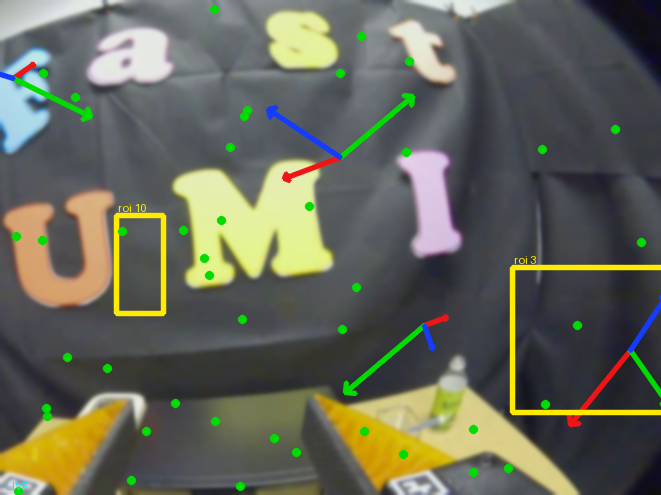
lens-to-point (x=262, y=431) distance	15.5 inches
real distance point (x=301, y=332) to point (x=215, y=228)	13.6 inches
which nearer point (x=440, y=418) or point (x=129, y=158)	Point (x=440, y=418)
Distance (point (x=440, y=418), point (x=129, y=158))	36.1 inches
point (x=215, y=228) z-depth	29.0 inches
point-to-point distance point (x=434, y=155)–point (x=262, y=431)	34.0 inches
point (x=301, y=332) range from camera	30.9 inches
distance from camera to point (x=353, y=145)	32.9 inches
